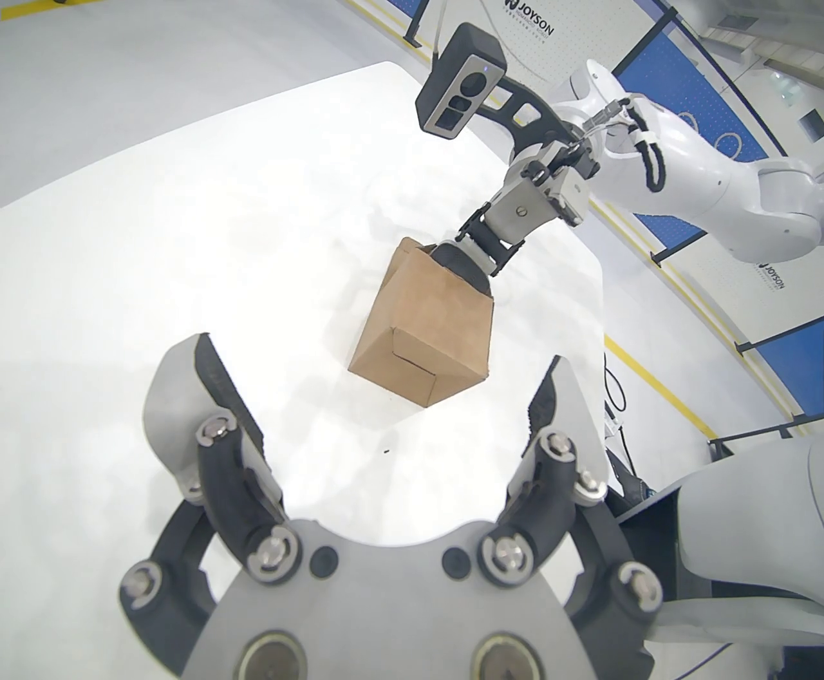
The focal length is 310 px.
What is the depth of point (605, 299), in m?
1.956
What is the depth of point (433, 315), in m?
0.221
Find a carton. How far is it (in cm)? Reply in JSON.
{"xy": [425, 322], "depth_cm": 21.4}
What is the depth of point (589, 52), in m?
1.969
